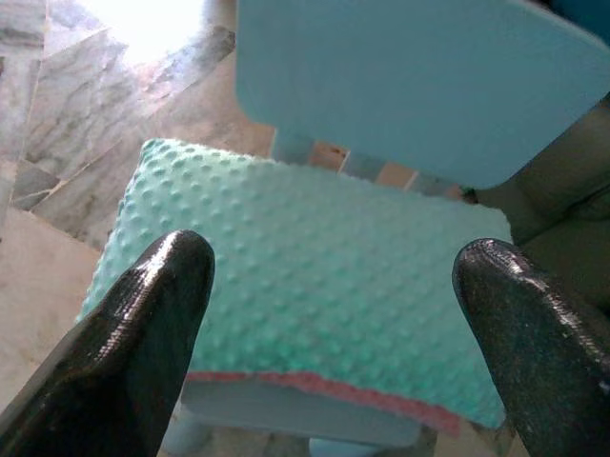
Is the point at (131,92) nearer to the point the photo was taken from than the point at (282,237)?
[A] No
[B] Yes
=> [A] No
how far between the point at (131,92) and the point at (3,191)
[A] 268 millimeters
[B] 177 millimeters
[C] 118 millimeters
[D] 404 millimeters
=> [D] 404 millimeters
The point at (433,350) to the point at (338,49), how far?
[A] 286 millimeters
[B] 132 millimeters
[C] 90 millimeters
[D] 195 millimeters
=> [A] 286 millimeters
